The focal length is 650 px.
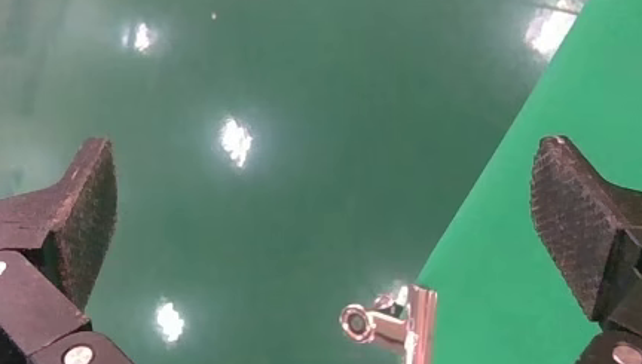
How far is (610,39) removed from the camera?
356mm

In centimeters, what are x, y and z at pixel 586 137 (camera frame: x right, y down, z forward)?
(14.8, -2.6, 37.0)

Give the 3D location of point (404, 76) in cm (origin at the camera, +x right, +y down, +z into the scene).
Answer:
(6.2, -7.9, 48.1)

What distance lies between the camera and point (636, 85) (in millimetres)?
348

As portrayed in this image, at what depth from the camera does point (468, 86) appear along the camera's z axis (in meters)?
0.441

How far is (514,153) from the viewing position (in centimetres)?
39.8

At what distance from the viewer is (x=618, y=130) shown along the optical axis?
1.171 ft

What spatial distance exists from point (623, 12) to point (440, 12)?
0.133 metres

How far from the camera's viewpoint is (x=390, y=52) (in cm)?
49.0

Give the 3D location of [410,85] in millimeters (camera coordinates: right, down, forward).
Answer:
(66, -72, 478)

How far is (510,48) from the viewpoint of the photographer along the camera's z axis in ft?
1.364

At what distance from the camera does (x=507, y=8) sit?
0.414 m

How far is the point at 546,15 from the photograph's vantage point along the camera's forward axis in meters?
0.396
